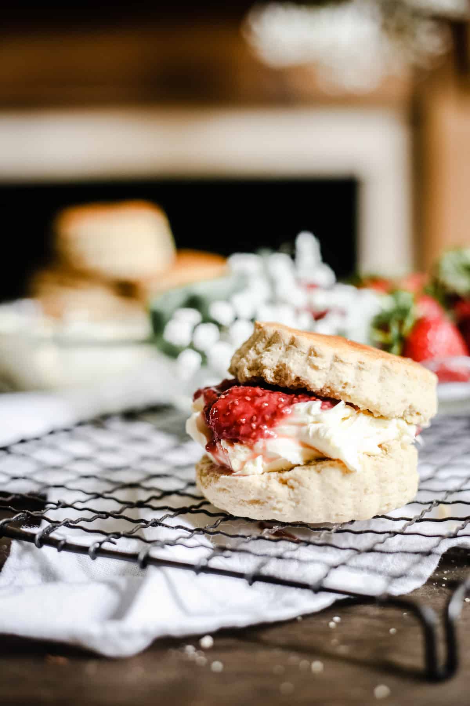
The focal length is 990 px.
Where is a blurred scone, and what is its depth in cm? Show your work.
Position in the image: (115, 240)
Opposite edges: (56, 234), (174, 246)
Span in the image = sqrt((174 - 56)^2 + (246 - 234)^2) = 119 px
Physical span ≈ 6.9 cm
Distance = focal length * physical span / span in the image = 990 * 6.9 / 119 = 57.4 cm
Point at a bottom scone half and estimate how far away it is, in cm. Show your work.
Position in the image: (316, 488)
Opposite edges: (204, 495), (416, 482)
Span in the image = sqrt((416 - 204)^2 + (495 - 482)^2) = 212 px
Physical span ≈ 5.8 cm
Distance = focal length * physical span / span in the image = 990 * 5.8 / 212 = 27.1 cm
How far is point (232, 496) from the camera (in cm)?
27.3
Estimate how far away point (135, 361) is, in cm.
45.7
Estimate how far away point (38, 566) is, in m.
0.262
